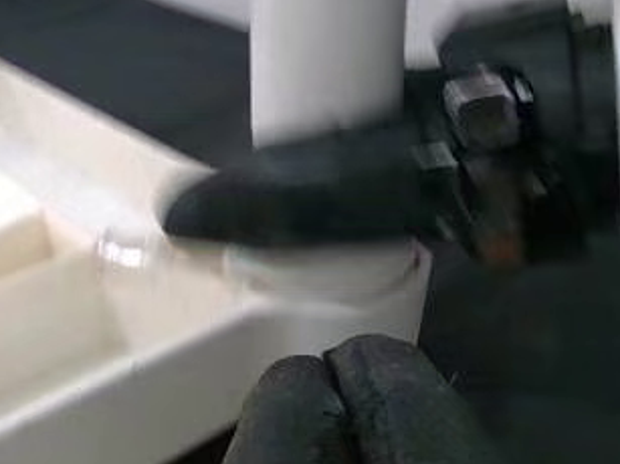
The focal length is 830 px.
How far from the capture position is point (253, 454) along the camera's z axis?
0.071m

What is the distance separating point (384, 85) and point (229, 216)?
0.046 metres

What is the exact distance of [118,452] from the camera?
190 millimetres

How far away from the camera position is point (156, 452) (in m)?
0.198

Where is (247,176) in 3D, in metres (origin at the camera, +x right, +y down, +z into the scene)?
(-0.014, -0.012, 0.187)

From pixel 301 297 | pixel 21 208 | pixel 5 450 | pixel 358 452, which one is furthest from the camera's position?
pixel 21 208

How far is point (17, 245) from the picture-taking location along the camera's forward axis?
0.810 feet

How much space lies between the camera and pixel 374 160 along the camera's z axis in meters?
0.179

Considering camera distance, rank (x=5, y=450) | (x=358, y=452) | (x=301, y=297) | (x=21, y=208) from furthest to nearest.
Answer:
1. (x=21, y=208)
2. (x=301, y=297)
3. (x=5, y=450)
4. (x=358, y=452)

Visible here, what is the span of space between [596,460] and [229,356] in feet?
0.354

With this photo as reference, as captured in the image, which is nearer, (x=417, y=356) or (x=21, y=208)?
(x=417, y=356)

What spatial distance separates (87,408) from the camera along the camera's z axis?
0.588ft

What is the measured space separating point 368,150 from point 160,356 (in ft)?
0.217

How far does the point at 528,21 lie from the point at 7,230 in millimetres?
160

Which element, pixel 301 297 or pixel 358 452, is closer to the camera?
pixel 358 452

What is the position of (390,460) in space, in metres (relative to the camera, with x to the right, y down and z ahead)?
(0.007, 0.019, 0.069)

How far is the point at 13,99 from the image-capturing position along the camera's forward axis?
1.262ft

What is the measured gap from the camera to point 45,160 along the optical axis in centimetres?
37.7

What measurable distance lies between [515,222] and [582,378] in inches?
4.29

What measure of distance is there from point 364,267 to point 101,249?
80 mm

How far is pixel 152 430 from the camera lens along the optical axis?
0.639 ft

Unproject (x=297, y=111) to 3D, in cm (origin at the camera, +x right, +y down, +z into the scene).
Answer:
(-0.3, -2.7, 19.3)

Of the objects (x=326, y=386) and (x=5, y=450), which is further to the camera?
(x=5, y=450)
